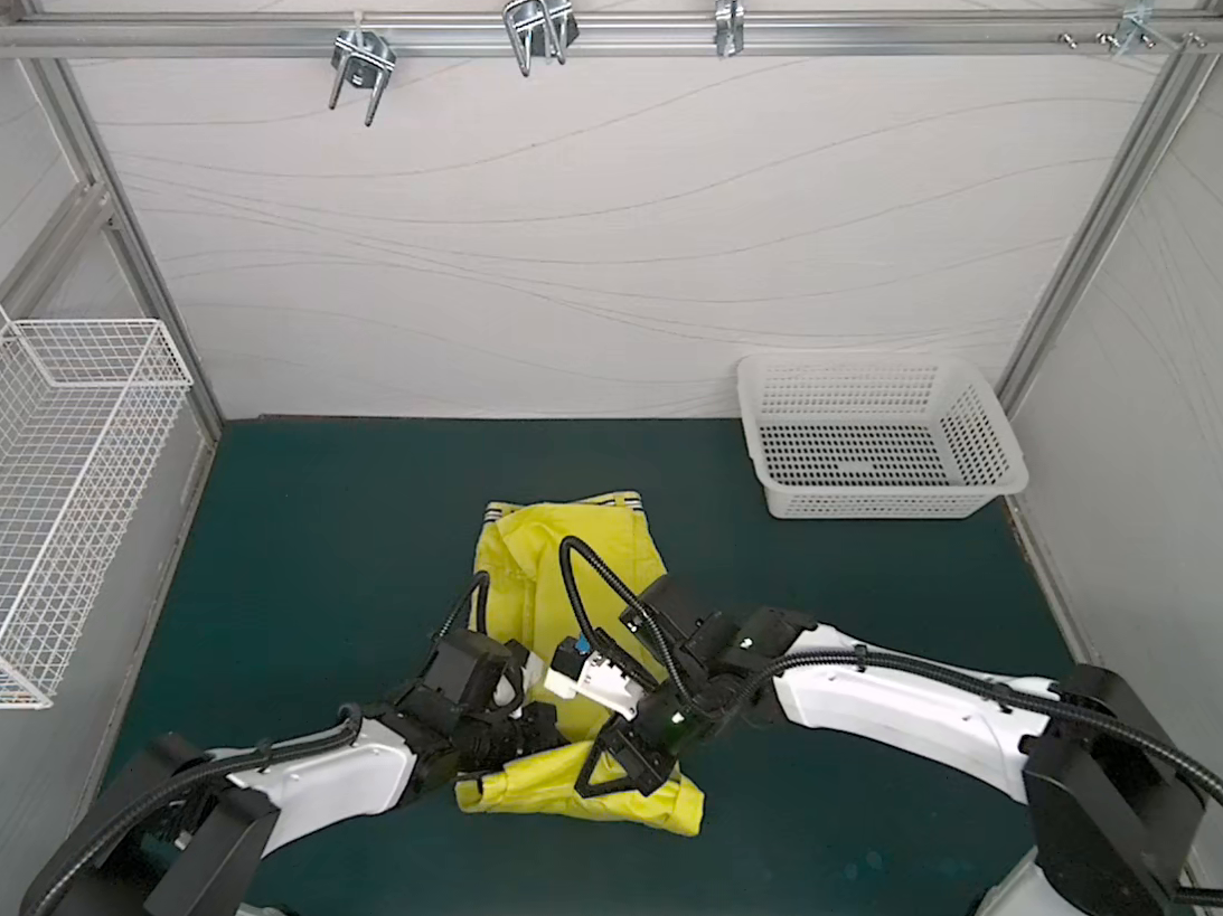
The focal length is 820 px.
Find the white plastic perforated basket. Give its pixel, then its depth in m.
(927, 437), 1.214 m
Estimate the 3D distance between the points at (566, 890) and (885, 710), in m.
0.428
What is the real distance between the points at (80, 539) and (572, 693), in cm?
42.6
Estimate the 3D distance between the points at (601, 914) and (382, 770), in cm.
34.5
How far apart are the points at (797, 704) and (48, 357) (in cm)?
76.3
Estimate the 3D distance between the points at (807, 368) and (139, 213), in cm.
90.4
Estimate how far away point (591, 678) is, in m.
0.747
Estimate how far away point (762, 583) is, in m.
1.119
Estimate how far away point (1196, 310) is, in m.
0.876
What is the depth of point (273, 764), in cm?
52.6
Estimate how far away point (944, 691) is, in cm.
52.7
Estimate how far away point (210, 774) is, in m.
0.492
